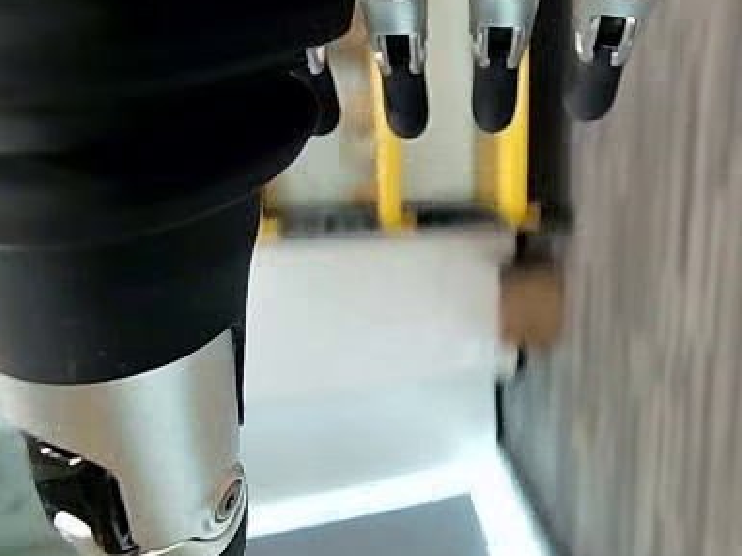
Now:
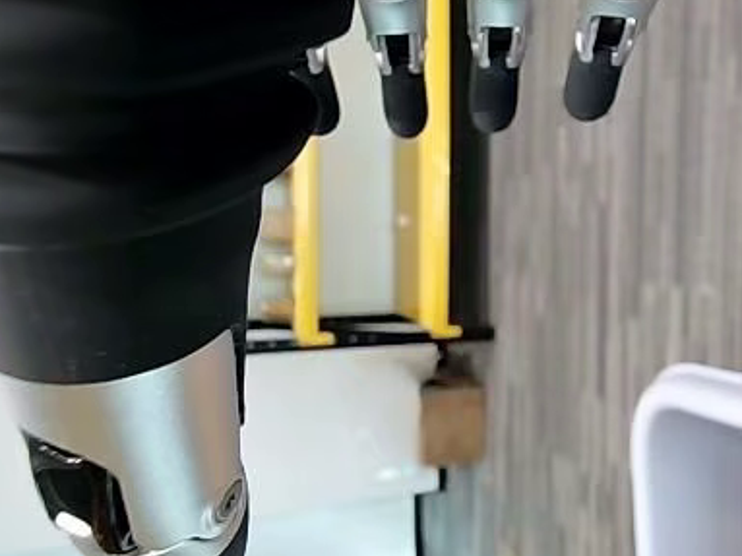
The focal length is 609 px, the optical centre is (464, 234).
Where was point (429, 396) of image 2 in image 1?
[507, 280]
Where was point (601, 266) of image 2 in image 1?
[686, 139]
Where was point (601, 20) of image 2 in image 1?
on the gripper
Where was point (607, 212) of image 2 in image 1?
[695, 79]
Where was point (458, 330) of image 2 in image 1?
[537, 213]
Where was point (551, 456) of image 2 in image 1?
[626, 335]
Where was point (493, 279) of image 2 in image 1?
[572, 163]
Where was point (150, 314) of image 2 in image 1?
on the gripper
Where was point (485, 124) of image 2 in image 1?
on the gripper
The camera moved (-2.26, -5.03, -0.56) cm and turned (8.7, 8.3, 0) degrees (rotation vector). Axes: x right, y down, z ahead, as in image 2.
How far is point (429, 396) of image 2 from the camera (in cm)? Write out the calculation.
Same point in image 1: (507, 280)
Lens distortion: small
With the camera's turn undone = (507, 280) rotated by (-8.7, -8.3, 0) degrees = (418, 375)
Shift in y = 375 − 396 = -21 px
Pixels from centre = 375 − 234 = 141 px
Depth = (focal length × move down − pixels from centre × move ahead) / shift = (609 × (-5.03) − 141 × (-0.56)) / (-21) = (-3063.27 − (-78.96)) / (-21) = -2984.31 / (-21) = 142.1 cm
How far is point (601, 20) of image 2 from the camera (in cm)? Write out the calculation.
Same point in image 1: it moves with the camera, so can't triangulate
Estimated depth ≈ 14.7 cm
